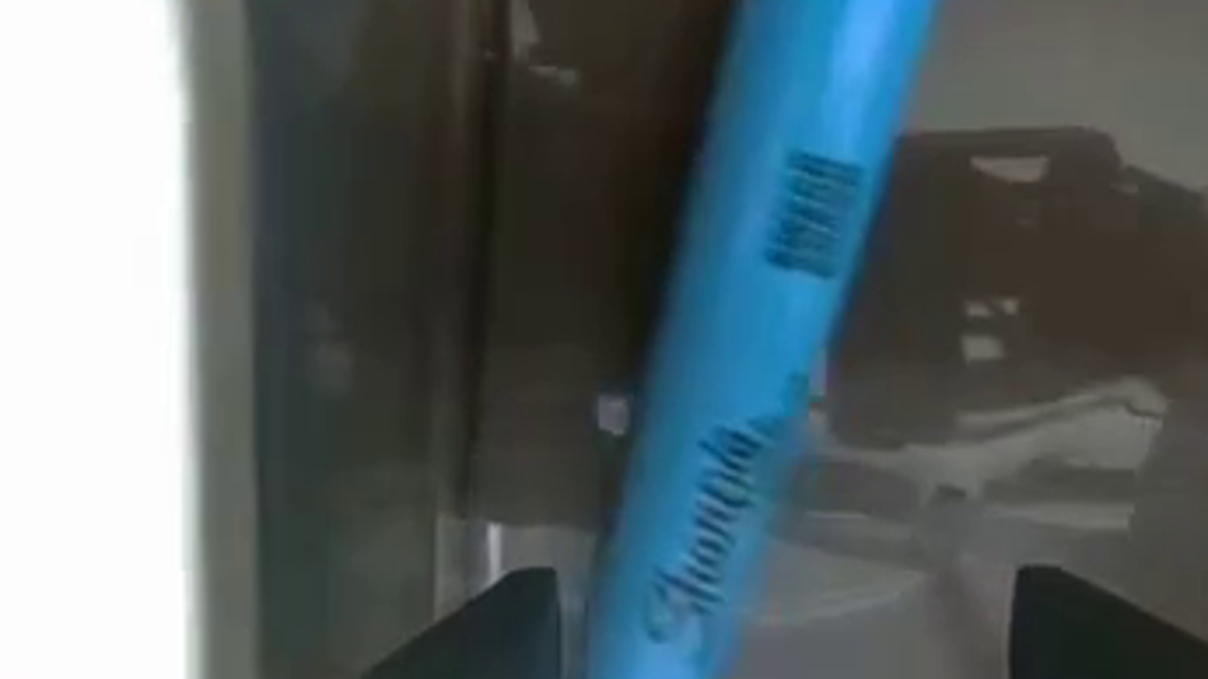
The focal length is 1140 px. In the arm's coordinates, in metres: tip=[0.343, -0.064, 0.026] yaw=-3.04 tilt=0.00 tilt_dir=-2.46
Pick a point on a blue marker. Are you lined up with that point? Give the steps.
Blue marker: pixel (716, 386)
Going straight down, the gripper lands at: (770, 478)
Gap right in the image ~ -0.008 m
Gap up in the image ~ 0.021 m
Image right, in the arm's axes = (cos(yaw), sin(yaw)) = (cos(-3.04), sin(-3.04)) = (-0.995, -0.101)
Image up, in the arm's axes = (-sin(yaw), cos(yaw)) = (0.101, -0.995)
Move = gap right * image right + gap up * image up = -0.008 * (-0.995, -0.101) + 0.021 * (0.101, -0.995) = (0.010, -0.020) m
New position = tip + move = (0.343, -0.064) + (0.010, -0.020) = (0.353, -0.084) m
Distance to move = sqrt(0.010**2 + (-0.020)**2) = 0.022 m
Lined up (within 0.02 m)? 0.022 >= 0.02, so no
